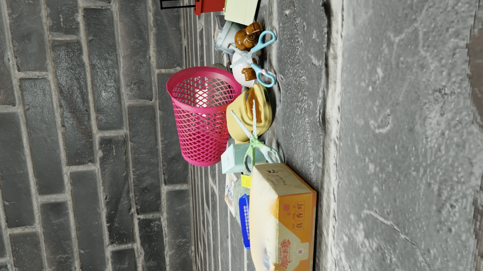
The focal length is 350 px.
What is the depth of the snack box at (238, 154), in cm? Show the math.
Edges: (220, 163), (266, 159)
Real size parallel to the image plane ≈ 10.8 cm
Apparent size = √((266 - 220)² + (163 - 159)²) = 46 px
Distance = focal length · real size / apparent size = 350 · 10.8 / 46 = 82.2 cm
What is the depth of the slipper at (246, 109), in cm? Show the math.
Edges: (248, 89), (248, 141)
Real size parallel to the image plane ≈ 12.0 cm
Apparent size = 141 - 89 = 52 px
Distance = focal length · real size / apparent size = 350 · 12.0 / 52 = 80.8 cm
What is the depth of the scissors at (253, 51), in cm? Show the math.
Edges: (266, 30), (266, 87)
Real size parallel to the image plane ≈ 11.3 cm
Apparent size = 87 - 30 = 57 px
Distance = focal length · real size / apparent size = 350 · 11.3 / 57 = 69.4 cm
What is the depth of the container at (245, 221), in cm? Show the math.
Edges: (244, 193), (245, 248)
Real size parallel to the image plane ≈ 11.8 cm
Apparent size = √((245 - 244)² + (248 - 193)²) = 55 px
Distance = focal length · real size / apparent size = 350 · 11.8 / 55 = 75.1 cm
